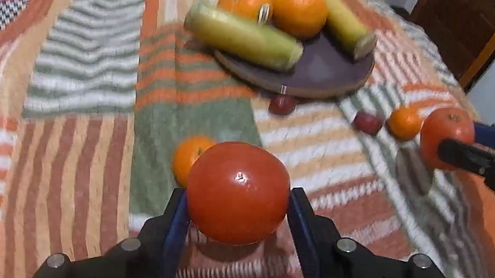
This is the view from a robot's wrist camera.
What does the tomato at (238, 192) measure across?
5cm
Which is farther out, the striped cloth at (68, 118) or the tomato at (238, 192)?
The striped cloth
